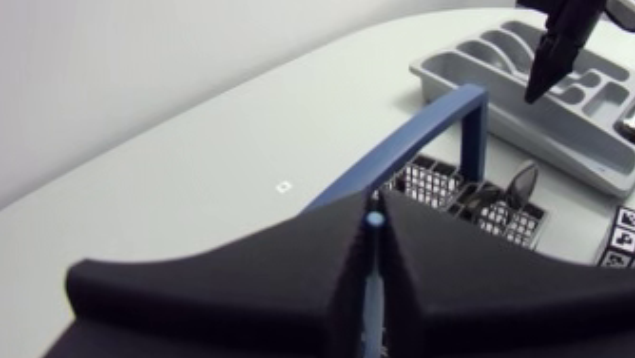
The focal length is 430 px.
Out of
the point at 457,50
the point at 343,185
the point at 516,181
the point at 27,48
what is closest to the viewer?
the point at 343,185

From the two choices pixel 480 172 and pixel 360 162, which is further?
pixel 480 172

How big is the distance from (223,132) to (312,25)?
30.7 centimetres

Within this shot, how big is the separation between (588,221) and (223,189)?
437 mm

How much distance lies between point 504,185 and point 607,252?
17.3 centimetres

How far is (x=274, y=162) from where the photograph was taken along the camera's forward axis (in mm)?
569

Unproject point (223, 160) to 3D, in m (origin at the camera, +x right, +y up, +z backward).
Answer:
(-0.129, 0.022, -0.582)

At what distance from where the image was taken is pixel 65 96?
1.831 feet

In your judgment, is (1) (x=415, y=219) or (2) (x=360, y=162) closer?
(1) (x=415, y=219)

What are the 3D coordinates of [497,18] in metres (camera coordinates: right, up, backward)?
(0.397, 0.348, -0.846)

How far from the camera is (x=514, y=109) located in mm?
573

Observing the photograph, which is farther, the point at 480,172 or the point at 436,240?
the point at 480,172

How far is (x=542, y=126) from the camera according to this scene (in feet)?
1.775

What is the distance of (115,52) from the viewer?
579 mm

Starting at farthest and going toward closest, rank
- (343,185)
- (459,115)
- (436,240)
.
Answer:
(459,115), (343,185), (436,240)

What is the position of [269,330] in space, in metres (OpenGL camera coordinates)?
(-0.005, -0.016, -0.043)

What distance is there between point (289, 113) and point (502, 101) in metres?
0.322

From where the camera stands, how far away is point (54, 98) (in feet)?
1.796

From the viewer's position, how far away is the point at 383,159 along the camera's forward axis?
0.215 metres

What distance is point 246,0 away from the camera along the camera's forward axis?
67.8 cm

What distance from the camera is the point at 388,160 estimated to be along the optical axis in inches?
8.38

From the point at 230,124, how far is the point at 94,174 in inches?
8.94
